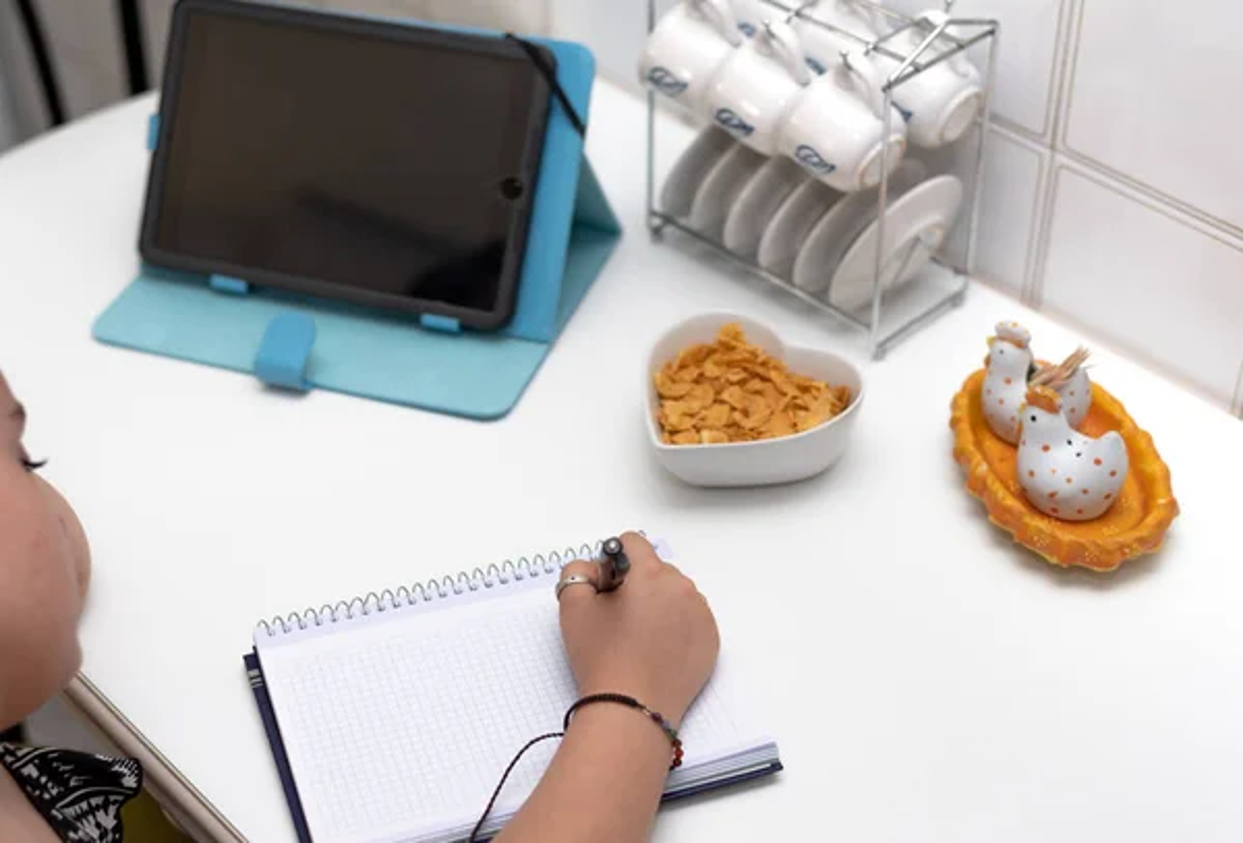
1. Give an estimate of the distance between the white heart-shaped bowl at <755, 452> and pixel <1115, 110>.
Pixel <1115, 110> lies at a distance from the white heart-shaped bowl at <755, 452> of about 0.28 m.
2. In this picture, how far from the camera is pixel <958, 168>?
Pixel <958, 168> has a depth from the camera of 1.38 m.
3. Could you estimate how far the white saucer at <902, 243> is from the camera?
From the lens, the white saucer at <902, 243> is about 1.33 m away.
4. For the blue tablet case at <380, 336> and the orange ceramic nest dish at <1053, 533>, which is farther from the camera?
Of the blue tablet case at <380, 336> and the orange ceramic nest dish at <1053, 533>, the more distant from the viewpoint is the blue tablet case.
